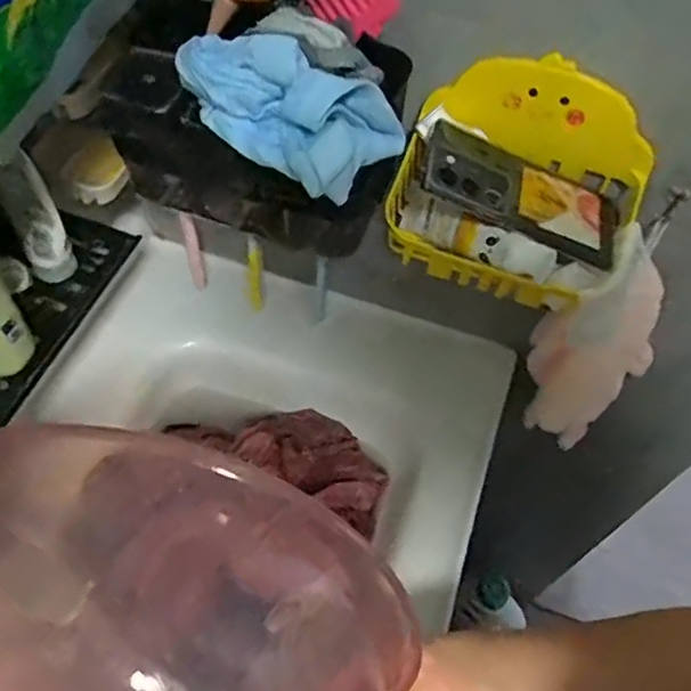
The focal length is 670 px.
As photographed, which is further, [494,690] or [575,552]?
[575,552]

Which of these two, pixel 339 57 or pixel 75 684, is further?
pixel 75 684

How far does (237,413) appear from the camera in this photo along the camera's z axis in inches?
30.77

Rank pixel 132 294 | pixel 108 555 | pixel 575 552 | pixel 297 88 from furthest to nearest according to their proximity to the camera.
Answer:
pixel 575 552 > pixel 132 294 > pixel 108 555 > pixel 297 88

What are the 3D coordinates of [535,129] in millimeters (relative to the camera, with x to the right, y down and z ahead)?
(154, -175, 546)

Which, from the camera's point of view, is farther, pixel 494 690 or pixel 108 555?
pixel 108 555

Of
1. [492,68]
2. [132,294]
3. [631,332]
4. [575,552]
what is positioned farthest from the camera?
[575,552]

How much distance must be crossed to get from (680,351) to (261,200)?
562 millimetres

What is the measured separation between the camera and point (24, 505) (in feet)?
1.832

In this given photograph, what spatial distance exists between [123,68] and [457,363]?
1.466 feet

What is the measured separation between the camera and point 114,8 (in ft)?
1.402

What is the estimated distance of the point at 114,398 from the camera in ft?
2.453

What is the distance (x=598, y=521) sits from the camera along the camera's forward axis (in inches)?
43.59

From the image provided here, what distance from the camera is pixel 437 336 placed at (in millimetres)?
773

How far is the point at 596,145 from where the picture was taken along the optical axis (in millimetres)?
537

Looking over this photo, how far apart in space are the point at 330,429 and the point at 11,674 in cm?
38.2

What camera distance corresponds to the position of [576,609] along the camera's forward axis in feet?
5.321

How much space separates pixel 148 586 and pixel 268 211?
1.133 ft

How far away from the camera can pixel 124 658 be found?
1.837 feet

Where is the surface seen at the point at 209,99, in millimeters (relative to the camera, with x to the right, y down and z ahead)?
(-93, -168, 461)

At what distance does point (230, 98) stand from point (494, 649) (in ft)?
1.397

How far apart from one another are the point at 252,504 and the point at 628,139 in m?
0.457

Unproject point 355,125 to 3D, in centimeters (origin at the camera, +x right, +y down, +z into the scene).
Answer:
(0.7, -14.9, 45.6)
